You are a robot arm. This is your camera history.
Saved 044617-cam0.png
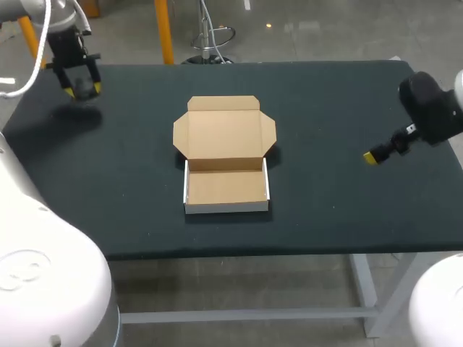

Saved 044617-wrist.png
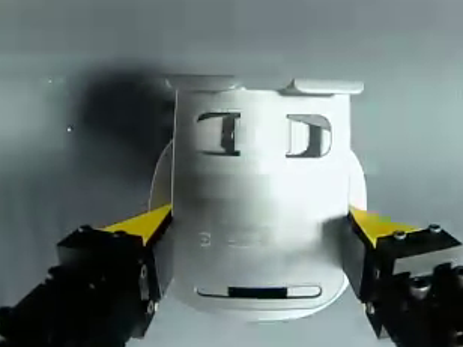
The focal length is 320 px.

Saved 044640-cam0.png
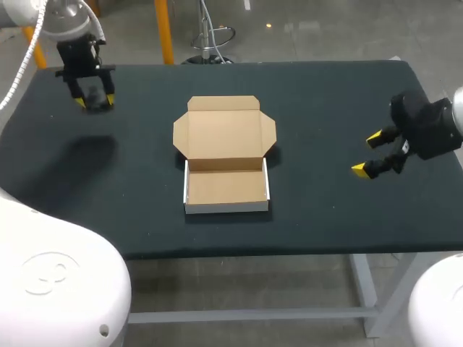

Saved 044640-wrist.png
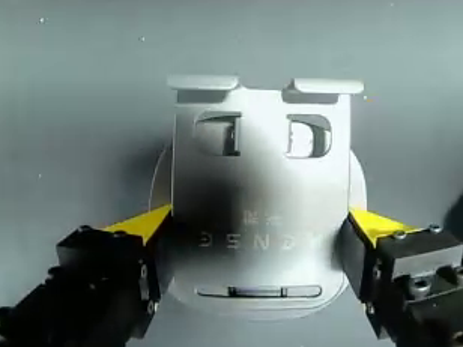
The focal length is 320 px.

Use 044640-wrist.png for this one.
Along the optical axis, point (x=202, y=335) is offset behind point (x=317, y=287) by 17.5 cm.
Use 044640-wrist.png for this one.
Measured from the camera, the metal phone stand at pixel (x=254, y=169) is 9.3 cm away.
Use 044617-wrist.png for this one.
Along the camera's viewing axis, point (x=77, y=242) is 7.5 cm out.
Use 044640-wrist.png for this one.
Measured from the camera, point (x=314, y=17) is 20.3 cm away.
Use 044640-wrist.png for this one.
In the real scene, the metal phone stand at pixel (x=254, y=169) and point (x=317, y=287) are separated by 5.0 cm, point to point.
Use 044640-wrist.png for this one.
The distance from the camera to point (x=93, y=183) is 24.0 cm.
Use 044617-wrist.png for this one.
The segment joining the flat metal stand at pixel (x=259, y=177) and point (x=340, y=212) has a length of 2.9 cm.
